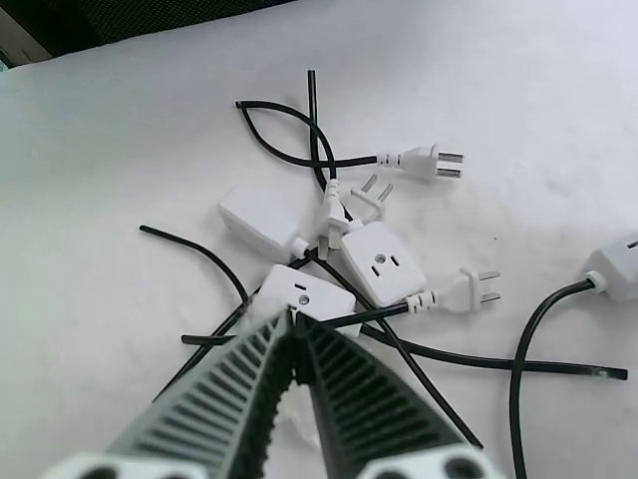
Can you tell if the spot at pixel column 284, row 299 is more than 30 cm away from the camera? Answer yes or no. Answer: no
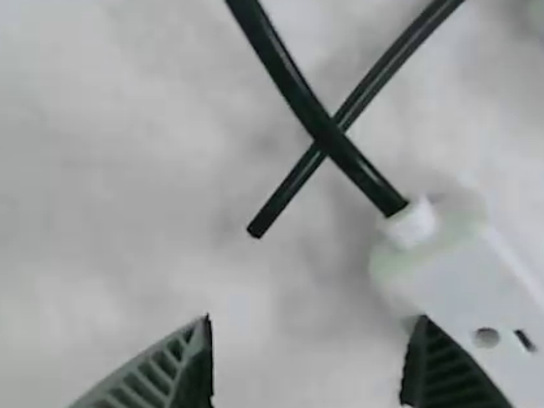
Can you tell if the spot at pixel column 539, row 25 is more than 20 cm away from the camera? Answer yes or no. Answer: no
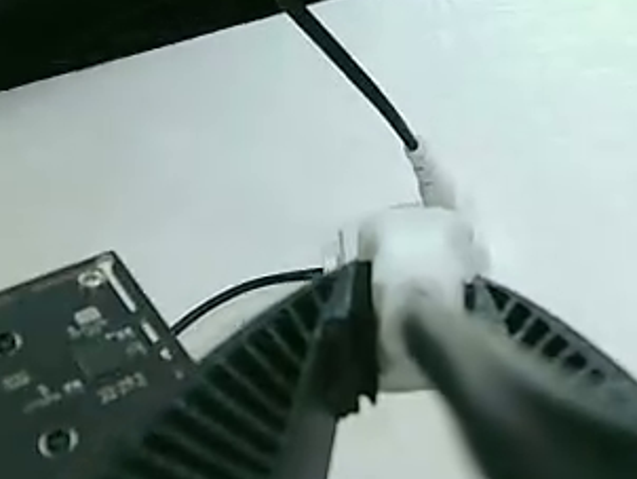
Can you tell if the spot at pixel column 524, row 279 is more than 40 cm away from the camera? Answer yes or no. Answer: no
